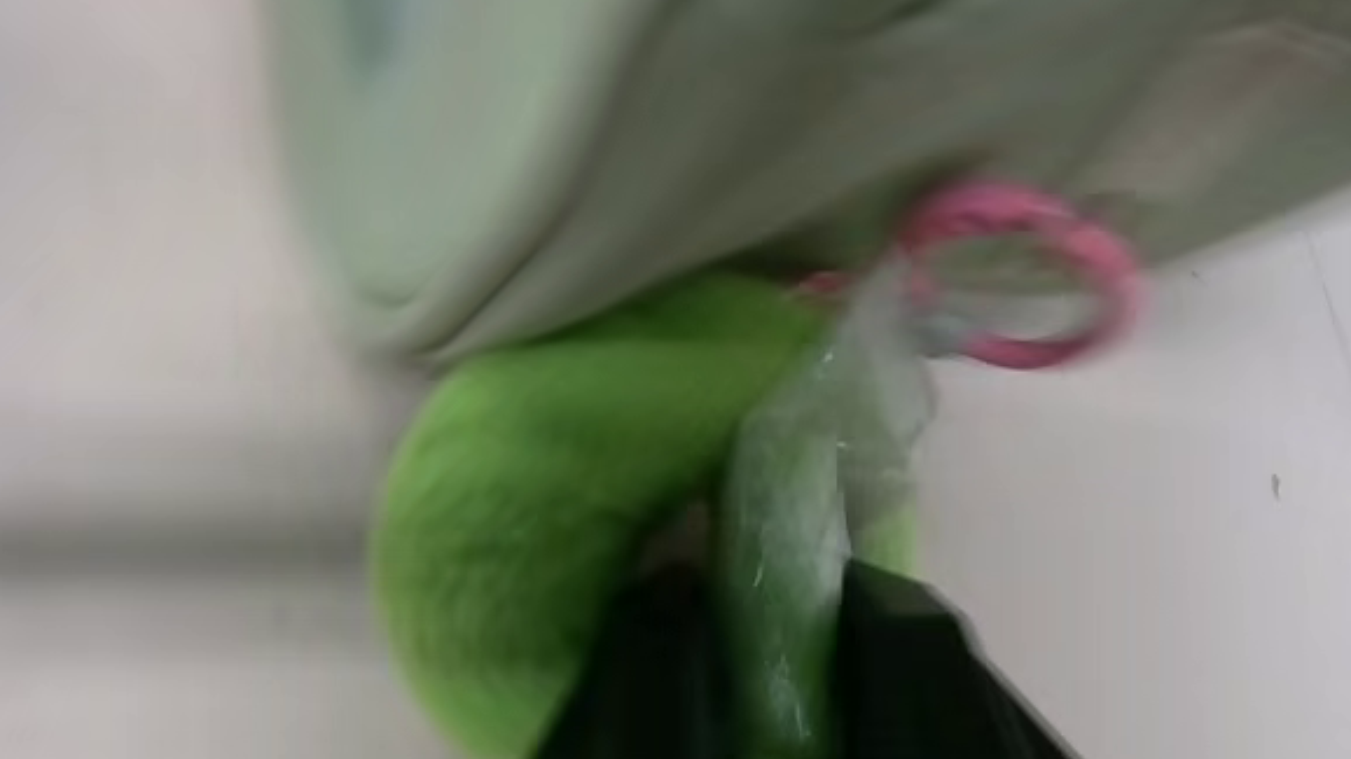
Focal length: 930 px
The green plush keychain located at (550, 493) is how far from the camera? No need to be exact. 8 cm.
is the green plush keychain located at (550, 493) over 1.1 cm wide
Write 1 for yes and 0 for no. 1
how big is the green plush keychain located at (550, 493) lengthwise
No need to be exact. 5 cm.
